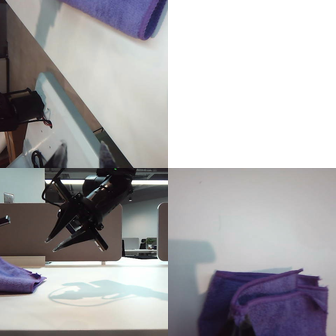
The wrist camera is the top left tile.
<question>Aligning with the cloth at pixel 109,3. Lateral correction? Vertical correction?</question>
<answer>It needs 1.6 centimeters right and 5.4 centimeters up.</answer>
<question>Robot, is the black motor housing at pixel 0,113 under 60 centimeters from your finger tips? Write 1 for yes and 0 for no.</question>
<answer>1</answer>
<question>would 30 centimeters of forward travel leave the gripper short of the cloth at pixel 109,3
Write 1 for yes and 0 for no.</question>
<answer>0</answer>
